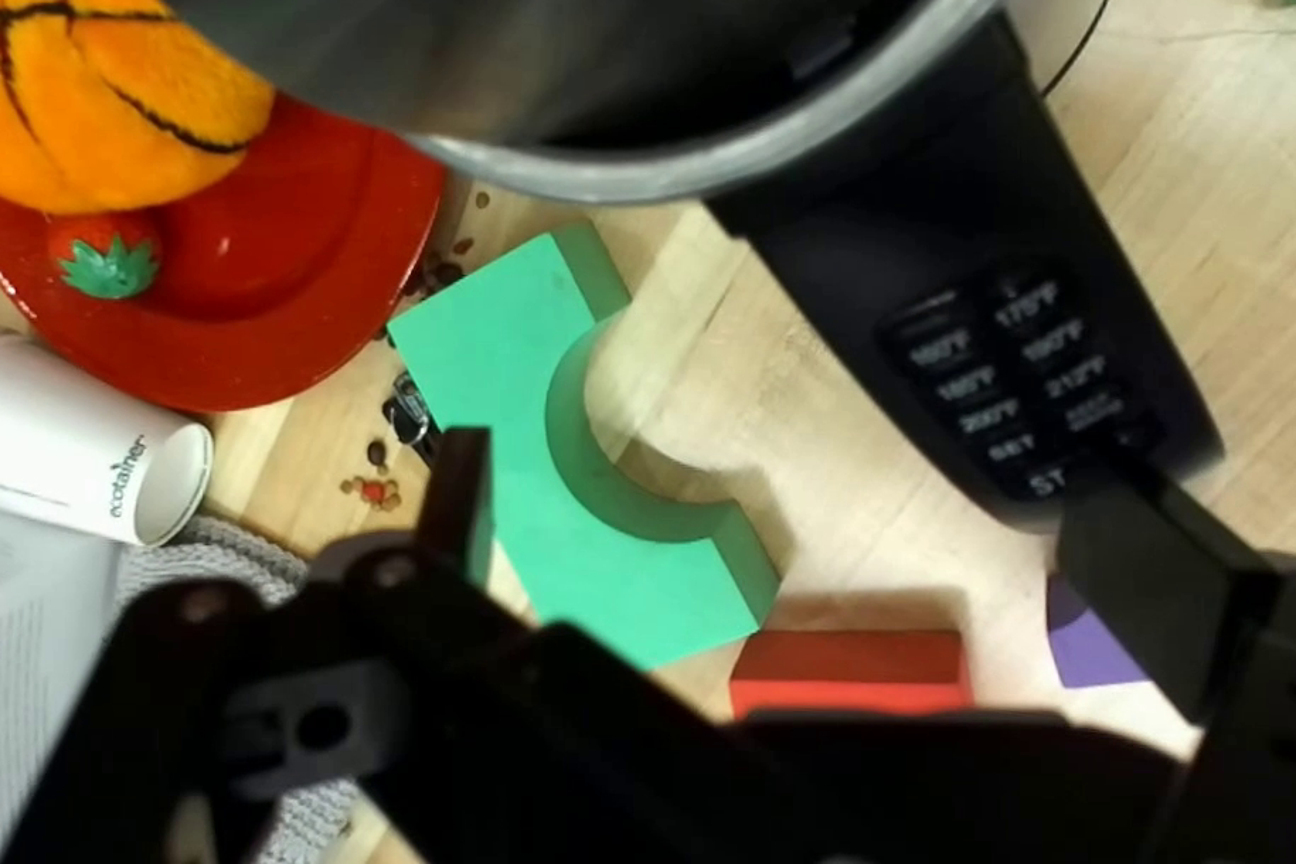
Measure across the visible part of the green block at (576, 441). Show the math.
Physical size ≈ 15.2 cm
Opposite edges: (484, 268), (689, 654)
Size in the image = √((689 − 484)² + (654 − 268)²) = 437 px
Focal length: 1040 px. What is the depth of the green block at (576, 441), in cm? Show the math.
Depth = focal length × physical size ÷ size in the image = 1040 × 15.2 ÷ 437 = 36.2 cm
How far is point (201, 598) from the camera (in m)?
0.10
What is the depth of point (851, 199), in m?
0.13
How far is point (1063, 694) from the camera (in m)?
0.36
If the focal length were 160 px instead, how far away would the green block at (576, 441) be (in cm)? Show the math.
Depth = focal length × physical size ÷ size in the image = 160 × 15.2 ÷ 437 = 5.6 cm
